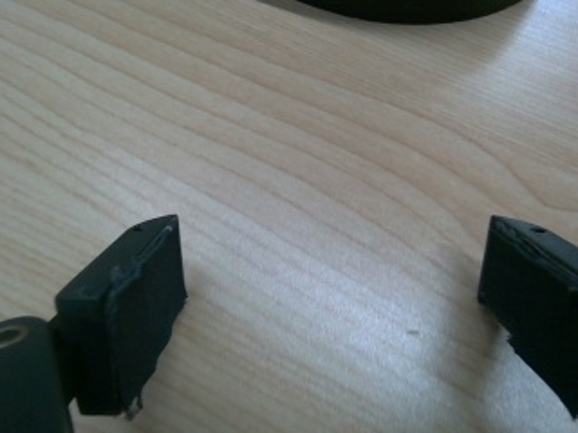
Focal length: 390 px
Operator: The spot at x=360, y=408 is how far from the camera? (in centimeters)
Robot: around 9 cm
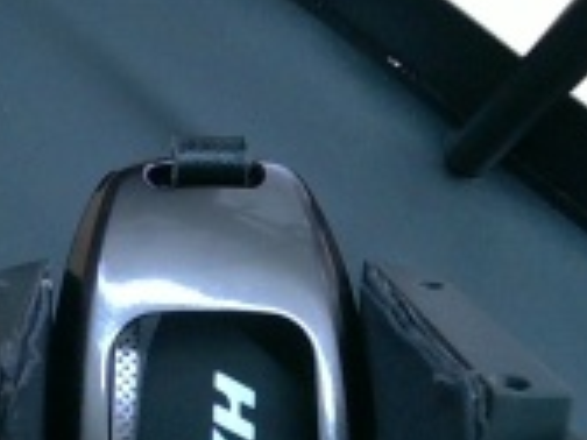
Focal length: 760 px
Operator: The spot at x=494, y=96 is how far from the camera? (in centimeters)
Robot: around 18 cm
